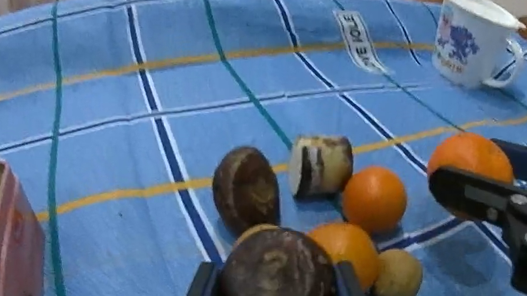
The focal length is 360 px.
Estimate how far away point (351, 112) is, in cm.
28.0
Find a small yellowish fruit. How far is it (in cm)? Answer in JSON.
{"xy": [398, 276], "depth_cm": 14.6}
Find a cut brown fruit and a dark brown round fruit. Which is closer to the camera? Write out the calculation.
Cut brown fruit: pixel (322, 165), depth ~ 18.8 cm
Dark brown round fruit: pixel (277, 291), depth ~ 10.4 cm
Depths: 10.4 < 18.8
Closer to the camera: dark brown round fruit
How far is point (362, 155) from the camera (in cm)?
23.8
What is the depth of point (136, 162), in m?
0.211
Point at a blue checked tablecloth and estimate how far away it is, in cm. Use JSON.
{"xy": [145, 109], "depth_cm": 25.6}
